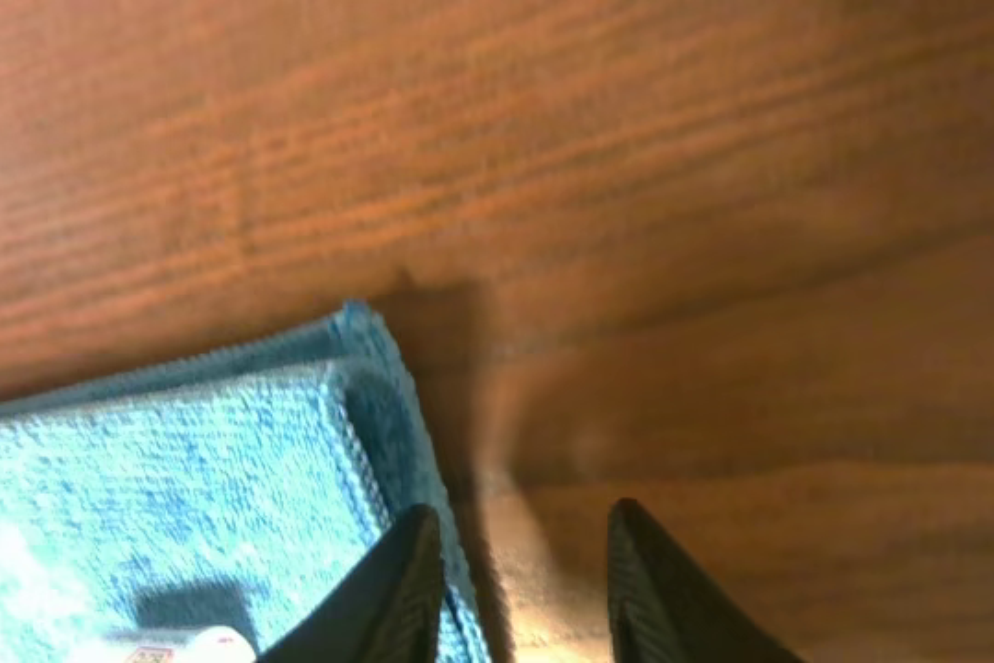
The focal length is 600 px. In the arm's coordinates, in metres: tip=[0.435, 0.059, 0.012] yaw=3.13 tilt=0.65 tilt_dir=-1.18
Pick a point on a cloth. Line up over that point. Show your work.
Cloth: at (170, 496)
Spot straight below the gripper: (542, 528)
Error right in the picture: about -0.068 m
Error up in the picture: about 0.005 m
Picture right, in the arm's axes = (cos(yaw), sin(yaw)) = (cos(3.13), sin(3.13)) = (-1.000, 0.012)
Picture up, in the arm's axes = (-sin(yaw), cos(yaw)) = (-0.012, -1.000)
Move = error right * picture right + error up * picture up = -0.068 * (-1.000, 0.012) + 0.005 * (-0.012, -1.000) = (0.068, -0.006) m
Target = tip + move = (0.435, 0.059) + (0.068, -0.006) = (0.503, 0.053) m
Distance to move = sqrt(0.068^2 + (-0.006)^2) = 0.068 m
Lined up already (within 0.02 m)? 0.068 >= 0.02, so no
